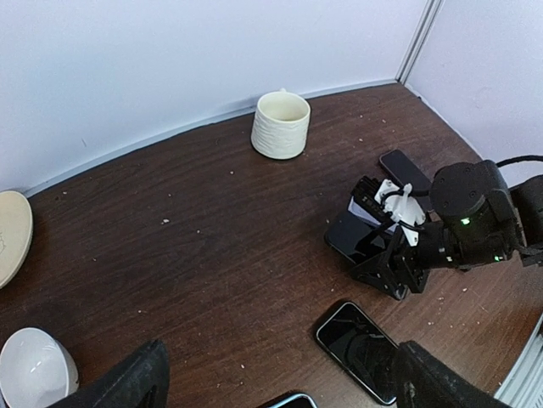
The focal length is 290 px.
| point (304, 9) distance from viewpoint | 0.460 metres |
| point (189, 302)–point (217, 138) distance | 0.305 metres |
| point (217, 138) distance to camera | 0.518 metres |
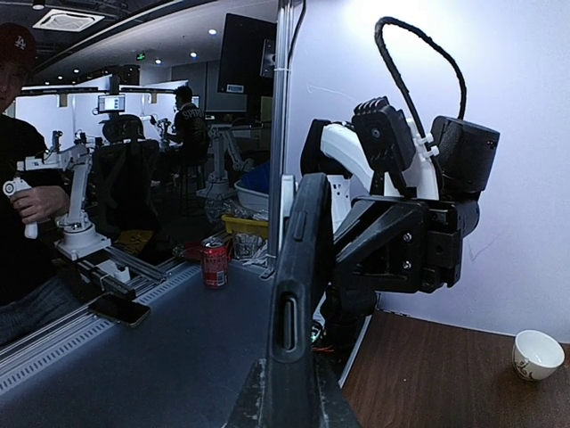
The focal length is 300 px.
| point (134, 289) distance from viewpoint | 0.635 metres |
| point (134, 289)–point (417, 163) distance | 0.664 metres |
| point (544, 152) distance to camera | 0.472 metres |
